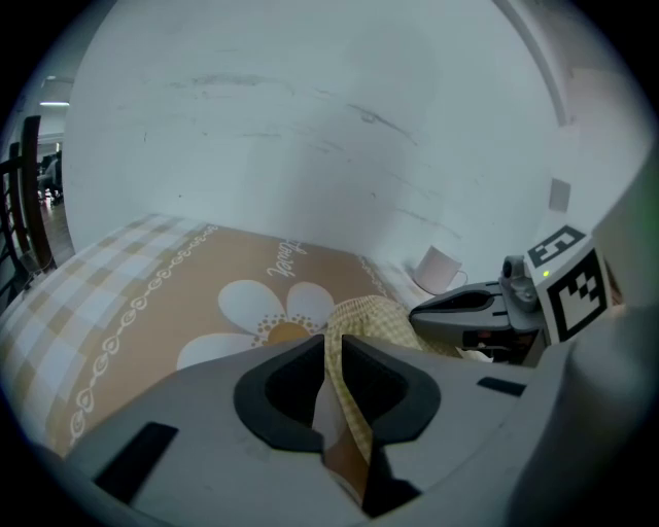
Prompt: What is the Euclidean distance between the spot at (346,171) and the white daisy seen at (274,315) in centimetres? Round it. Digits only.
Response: 27

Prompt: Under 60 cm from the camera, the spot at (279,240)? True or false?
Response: True

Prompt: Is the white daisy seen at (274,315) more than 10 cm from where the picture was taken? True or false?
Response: True

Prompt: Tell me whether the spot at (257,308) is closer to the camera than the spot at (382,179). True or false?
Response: True

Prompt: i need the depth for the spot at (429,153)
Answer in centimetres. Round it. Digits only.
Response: 27

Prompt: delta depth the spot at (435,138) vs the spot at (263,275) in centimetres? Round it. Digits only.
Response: 6

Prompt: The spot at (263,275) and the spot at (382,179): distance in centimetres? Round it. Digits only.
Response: 28

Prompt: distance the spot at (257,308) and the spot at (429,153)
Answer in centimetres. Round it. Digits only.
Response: 43

